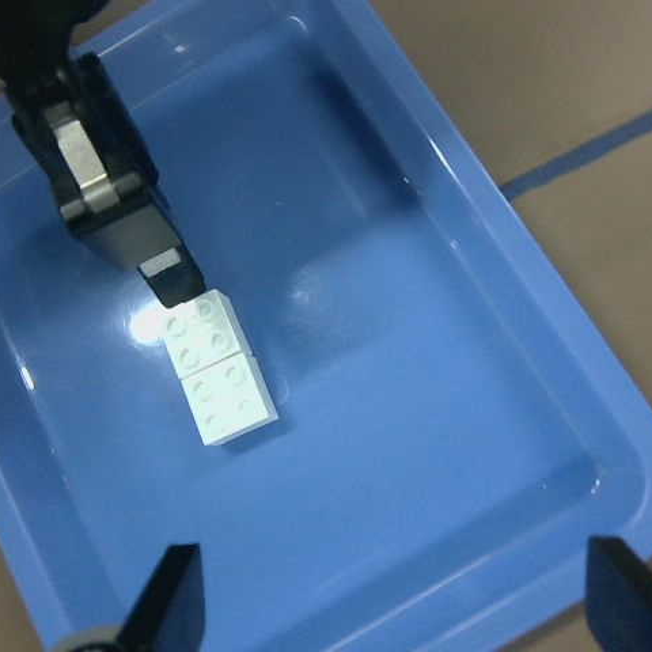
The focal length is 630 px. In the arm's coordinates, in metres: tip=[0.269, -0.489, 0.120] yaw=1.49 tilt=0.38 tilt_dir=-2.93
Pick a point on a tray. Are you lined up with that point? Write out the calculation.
Tray: pixel (463, 431)
Going straight down, the gripper lands at: (406, 524)
Error right in the image ~ 0.028 m
Error up in the image ~ 0.040 m
Image right, in the arm's axes = (cos(yaw), sin(yaw)) = (cos(1.49), sin(1.49)) = (0.081, 0.997)
Image up, in the arm's axes = (-sin(yaw), cos(yaw)) = (-0.997, 0.081)
Move = error right * image right + error up * image up = 0.028 * (0.081, 0.997) + 0.040 * (-0.997, 0.081) = (-0.038, 0.031) m
New position = tip + move = (0.269, -0.489) + (-0.038, 0.031) = (0.231, -0.458) m
Distance to move = sqrt((-0.038)**2 + 0.031**2) = 0.049 m
Lined up (within 0.02 m)? 0.049 >= 0.02, so no
